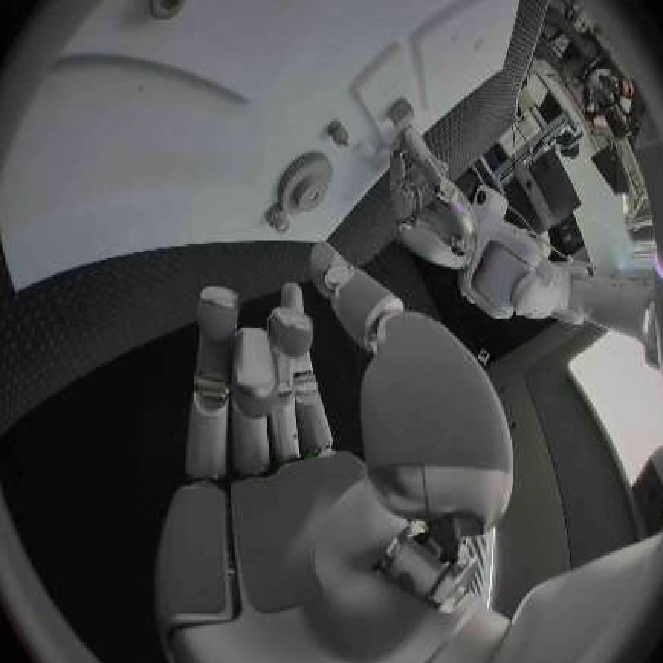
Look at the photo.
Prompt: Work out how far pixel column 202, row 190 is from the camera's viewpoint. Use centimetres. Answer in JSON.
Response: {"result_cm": 12.3}

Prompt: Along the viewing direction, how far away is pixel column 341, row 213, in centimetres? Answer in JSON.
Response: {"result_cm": 31.1}

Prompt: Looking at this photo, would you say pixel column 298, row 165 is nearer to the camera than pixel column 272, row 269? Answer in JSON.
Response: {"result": true}

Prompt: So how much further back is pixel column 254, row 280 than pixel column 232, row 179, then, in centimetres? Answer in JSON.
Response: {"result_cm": 17.2}

